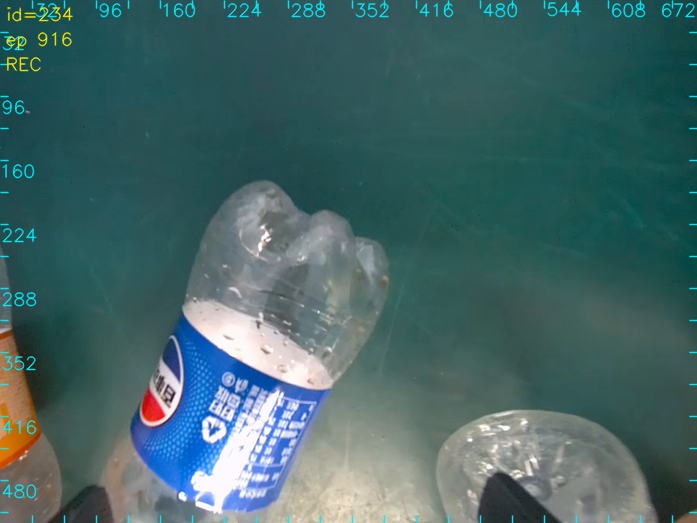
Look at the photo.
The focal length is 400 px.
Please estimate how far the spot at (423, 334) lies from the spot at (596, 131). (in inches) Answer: Approximately 4.0 inches.
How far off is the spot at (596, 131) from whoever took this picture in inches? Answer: Approximately 6.9 inches.
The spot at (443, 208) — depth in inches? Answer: Approximately 6.7 inches.
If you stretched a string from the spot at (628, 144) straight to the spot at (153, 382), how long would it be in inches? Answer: Approximately 7.8 inches.
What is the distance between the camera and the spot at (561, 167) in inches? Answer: Approximately 6.9 inches.
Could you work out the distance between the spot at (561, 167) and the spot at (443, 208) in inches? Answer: Approximately 1.9 inches.
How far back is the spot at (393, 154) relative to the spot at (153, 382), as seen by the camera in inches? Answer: Approximately 1.9 inches.
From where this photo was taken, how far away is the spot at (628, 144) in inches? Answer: Approximately 7.0 inches.
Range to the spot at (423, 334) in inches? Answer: Approximately 6.8 inches.
